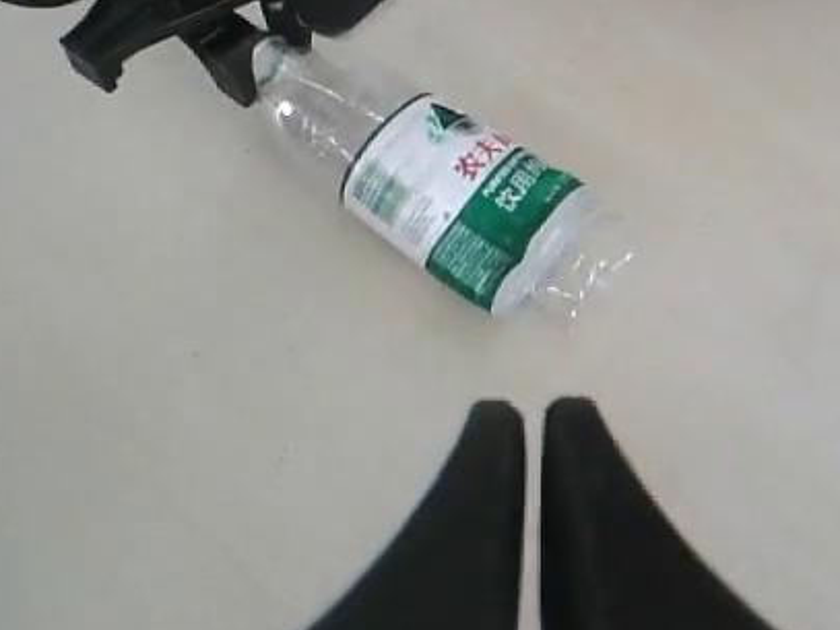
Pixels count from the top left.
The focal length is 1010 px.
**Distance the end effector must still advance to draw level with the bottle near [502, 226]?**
About 303 millimeters along the axis.

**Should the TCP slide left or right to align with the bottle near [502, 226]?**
For the bottle near [502, 226], it's left.

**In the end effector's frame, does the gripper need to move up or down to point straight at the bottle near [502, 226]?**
It's down.

